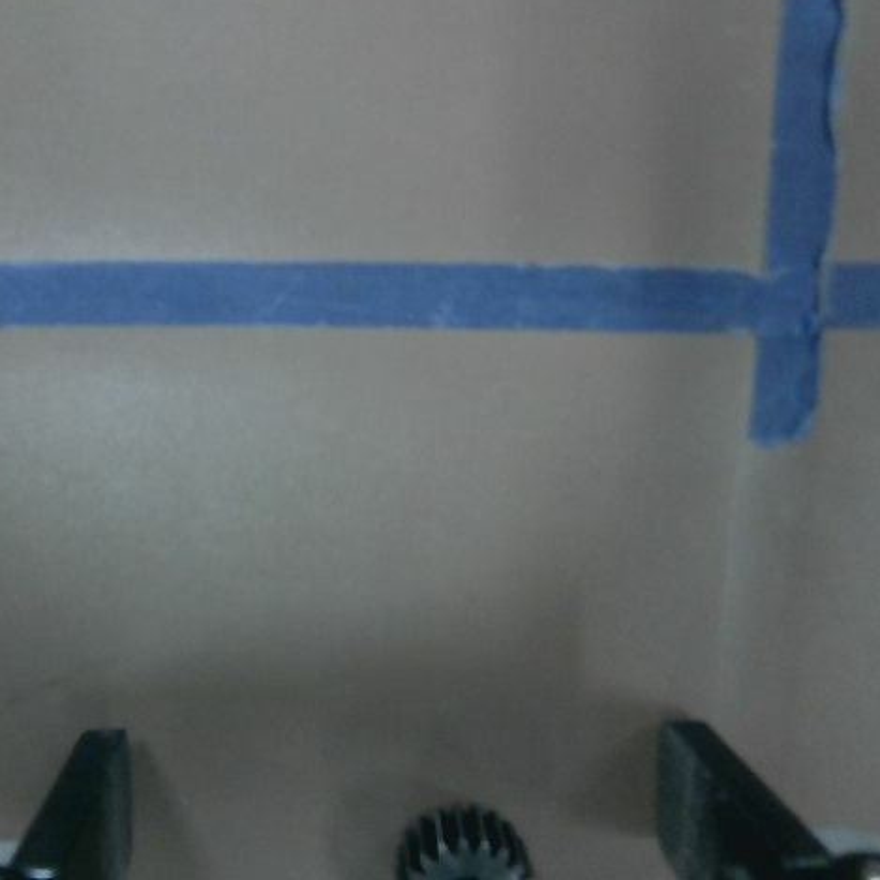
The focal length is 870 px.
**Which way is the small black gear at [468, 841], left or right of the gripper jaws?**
I'd say right.

